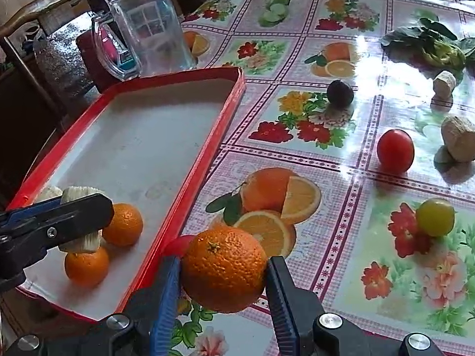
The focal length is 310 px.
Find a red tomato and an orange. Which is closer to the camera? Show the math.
Red tomato: pixel (396, 147), depth ≈ 19.5 cm
Orange: pixel (222, 267), depth ≈ 10.9 cm
Compare the depths: 10.9 < 19.5
Closer to the camera: orange
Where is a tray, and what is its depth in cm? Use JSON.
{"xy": [145, 145], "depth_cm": 32.4}
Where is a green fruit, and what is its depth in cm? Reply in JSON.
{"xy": [435, 214], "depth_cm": 15.6}
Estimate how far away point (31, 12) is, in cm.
60.1
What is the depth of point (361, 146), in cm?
24.0
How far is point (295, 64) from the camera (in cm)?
36.5
